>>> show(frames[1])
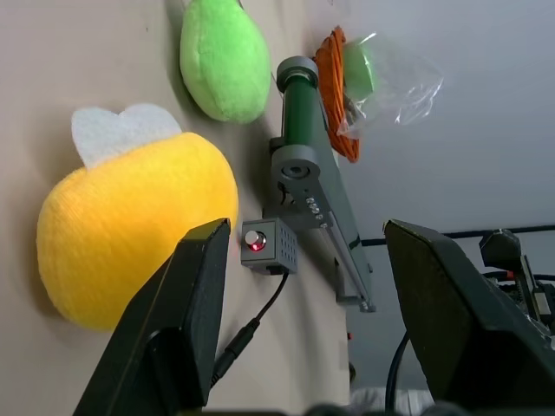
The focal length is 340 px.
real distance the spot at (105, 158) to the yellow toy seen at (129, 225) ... 2.6 cm.
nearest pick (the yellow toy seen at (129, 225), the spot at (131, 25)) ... The yellow toy seen at (129, 225).
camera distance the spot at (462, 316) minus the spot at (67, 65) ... -7.6 cm.
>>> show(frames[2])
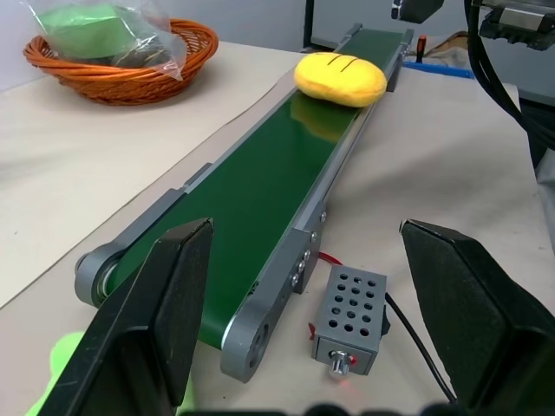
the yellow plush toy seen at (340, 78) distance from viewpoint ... 34.9 cm.
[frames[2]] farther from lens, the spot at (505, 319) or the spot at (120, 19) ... The spot at (120, 19).
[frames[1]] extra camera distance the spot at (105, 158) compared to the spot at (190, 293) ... 5.0 cm.
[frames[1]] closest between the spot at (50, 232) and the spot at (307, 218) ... The spot at (50, 232).
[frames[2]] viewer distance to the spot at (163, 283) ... 6.6 cm.
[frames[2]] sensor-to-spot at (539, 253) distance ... 29.5 cm.
